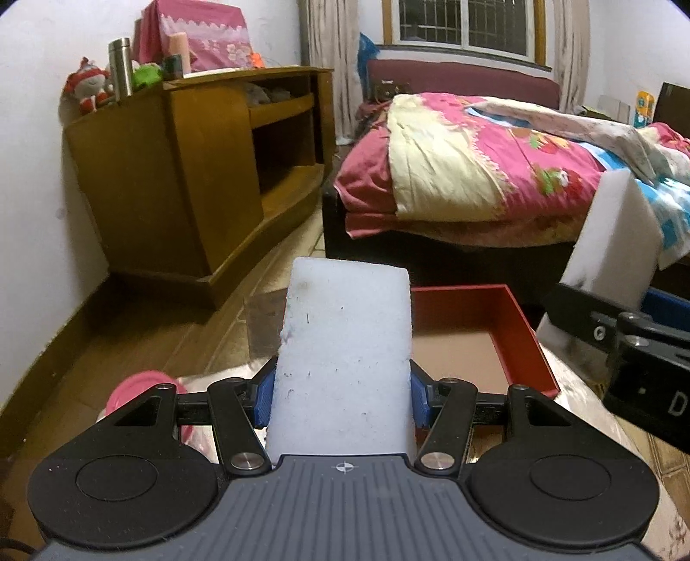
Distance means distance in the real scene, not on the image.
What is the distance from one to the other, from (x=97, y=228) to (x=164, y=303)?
1.128 ft

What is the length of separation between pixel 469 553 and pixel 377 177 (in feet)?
1.818

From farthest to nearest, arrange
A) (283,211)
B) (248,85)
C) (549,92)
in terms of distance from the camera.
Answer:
(549,92), (283,211), (248,85)

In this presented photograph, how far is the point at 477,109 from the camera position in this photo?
887mm

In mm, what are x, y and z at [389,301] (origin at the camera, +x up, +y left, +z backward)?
(-4, -19, -139)

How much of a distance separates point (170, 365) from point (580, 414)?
86.7 cm

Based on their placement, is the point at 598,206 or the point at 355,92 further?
the point at 355,92

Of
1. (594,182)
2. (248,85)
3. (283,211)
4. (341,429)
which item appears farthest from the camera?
(283,211)

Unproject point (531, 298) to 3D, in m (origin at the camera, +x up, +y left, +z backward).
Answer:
(-0.015, -0.385, -0.586)

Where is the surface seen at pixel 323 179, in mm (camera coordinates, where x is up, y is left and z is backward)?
(523, 99, -1439)

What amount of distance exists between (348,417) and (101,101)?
3.475ft

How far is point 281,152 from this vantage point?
1.483 meters

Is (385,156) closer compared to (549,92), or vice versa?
(385,156)

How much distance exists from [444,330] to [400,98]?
137.4 cm

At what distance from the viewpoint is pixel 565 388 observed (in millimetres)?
338

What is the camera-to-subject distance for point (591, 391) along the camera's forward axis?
1.065ft

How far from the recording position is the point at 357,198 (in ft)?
1.800

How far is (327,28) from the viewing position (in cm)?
200.9

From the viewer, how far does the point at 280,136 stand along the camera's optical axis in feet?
4.673

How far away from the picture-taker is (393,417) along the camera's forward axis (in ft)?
0.364

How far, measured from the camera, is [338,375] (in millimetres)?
117

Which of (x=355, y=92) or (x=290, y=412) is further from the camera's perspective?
(x=355, y=92)

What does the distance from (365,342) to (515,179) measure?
0.483 m
